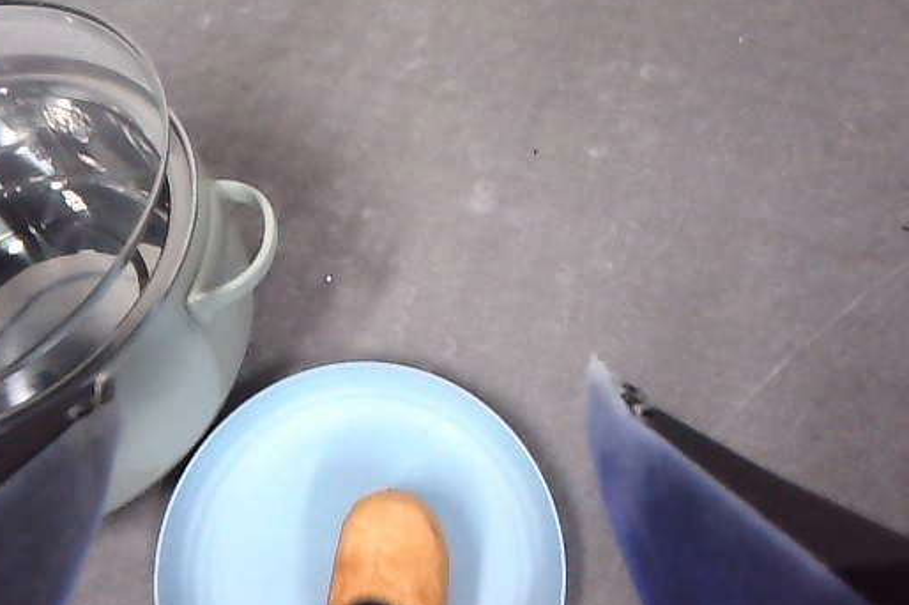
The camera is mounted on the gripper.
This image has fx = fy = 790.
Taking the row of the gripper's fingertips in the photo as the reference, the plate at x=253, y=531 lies below it.
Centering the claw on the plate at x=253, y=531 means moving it 0.054 m left and 0.219 m down.
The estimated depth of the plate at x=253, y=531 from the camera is 0.418 m.
